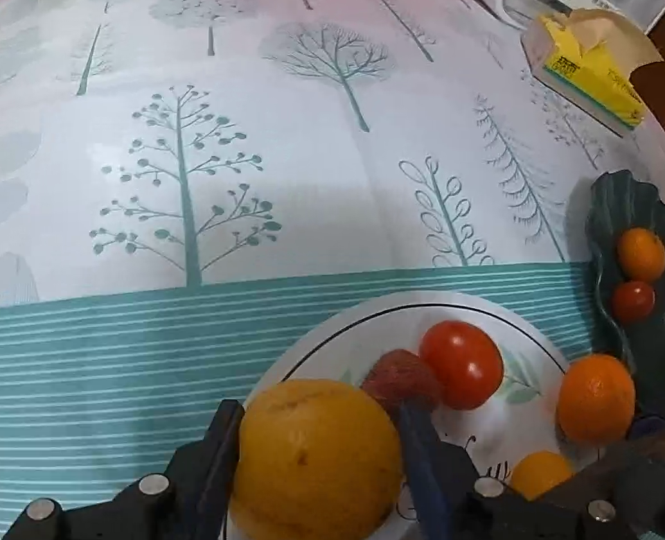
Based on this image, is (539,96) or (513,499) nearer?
(513,499)

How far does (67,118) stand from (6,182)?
5.0cm

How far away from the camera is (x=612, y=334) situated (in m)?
0.172

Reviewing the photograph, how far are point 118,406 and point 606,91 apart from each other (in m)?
0.465

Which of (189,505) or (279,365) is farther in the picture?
(279,365)

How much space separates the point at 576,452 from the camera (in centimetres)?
15.8

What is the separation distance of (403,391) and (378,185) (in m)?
0.110

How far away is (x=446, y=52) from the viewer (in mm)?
291

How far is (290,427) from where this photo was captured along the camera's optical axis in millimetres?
89

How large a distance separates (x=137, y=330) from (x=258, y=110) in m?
0.132

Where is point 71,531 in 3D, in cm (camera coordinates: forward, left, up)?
(5.6, 5.5, -5.4)

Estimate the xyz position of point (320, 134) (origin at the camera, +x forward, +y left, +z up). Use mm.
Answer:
(203, 6, 73)

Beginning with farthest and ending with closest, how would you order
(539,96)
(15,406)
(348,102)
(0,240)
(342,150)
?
(539,96), (348,102), (342,150), (0,240), (15,406)

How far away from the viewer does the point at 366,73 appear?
24.2 cm

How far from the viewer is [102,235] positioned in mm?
147

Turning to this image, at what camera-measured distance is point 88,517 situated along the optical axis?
2.38 inches

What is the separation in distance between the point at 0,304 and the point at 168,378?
84 mm

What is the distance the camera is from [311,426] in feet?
0.293

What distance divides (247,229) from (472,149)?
0.155 m

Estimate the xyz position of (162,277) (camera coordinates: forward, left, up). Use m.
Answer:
(0.146, 0.067, -0.002)

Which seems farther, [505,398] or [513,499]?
[505,398]

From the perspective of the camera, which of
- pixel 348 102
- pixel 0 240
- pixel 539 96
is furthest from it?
pixel 539 96

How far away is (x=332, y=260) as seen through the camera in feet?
0.556
